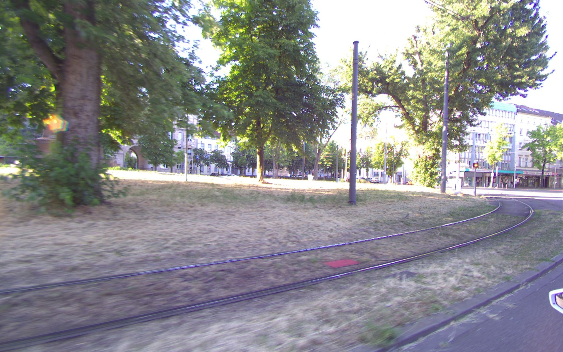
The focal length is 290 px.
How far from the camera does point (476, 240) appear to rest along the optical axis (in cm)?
717

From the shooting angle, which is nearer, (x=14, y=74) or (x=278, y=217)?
(x=14, y=74)

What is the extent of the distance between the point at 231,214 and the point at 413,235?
493cm

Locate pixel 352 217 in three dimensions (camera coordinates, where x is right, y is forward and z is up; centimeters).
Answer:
(220, 928, -123)

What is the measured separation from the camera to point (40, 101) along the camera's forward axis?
11.6 m

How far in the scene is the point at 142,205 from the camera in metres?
8.26

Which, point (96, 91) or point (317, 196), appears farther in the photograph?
point (317, 196)

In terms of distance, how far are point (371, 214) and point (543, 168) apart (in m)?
95.1

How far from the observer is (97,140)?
7800 millimetres

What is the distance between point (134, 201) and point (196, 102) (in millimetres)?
3841

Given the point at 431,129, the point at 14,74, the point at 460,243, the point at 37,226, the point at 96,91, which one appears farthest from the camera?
the point at 431,129

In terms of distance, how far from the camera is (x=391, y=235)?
24.7ft

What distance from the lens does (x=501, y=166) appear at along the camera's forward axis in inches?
2764

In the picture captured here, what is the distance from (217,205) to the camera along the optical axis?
952cm

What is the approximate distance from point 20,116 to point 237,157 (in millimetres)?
64449

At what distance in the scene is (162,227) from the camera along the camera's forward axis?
21.2 ft

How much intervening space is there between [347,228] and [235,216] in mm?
3152

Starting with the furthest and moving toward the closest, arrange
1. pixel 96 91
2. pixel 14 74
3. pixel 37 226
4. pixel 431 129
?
pixel 431 129 → pixel 96 91 → pixel 37 226 → pixel 14 74

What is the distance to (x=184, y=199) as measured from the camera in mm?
10063

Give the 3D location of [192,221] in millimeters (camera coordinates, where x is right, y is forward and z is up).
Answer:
(-2246, 7117, -1034)

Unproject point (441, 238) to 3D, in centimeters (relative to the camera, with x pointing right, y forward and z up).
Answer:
(401, 734, -146)

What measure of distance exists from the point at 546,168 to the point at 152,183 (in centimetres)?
10017

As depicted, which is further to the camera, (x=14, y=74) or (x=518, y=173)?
(x=518, y=173)
